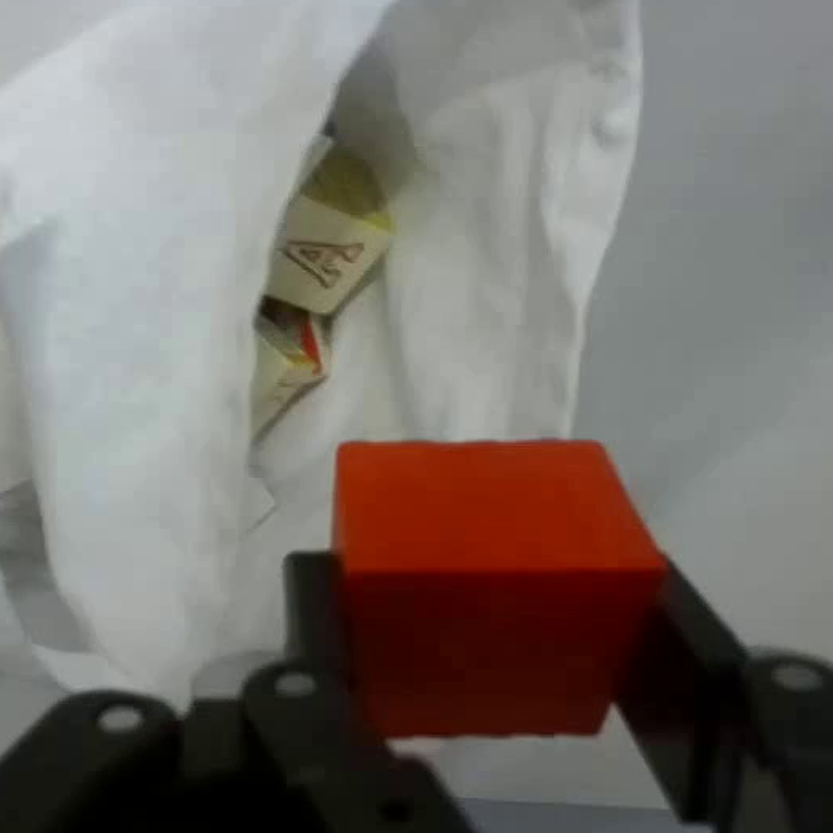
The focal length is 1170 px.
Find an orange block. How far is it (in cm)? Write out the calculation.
Position in the image: (491, 539)
Endpoints: (342, 590), (660, 587)
Size in the image = √((660 - 342)² + (590 - 587)²) = 318 px
Physical size ≈ 4.1 cm
Depth = focal length × physical size / size in the image = 1170 × 4.1 / 318 = 15.1 cm
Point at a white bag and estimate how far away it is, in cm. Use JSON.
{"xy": [31, 348], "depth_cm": 21.0}
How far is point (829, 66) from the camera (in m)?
0.31
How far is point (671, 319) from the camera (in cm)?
37.7
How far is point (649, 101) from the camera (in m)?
0.31
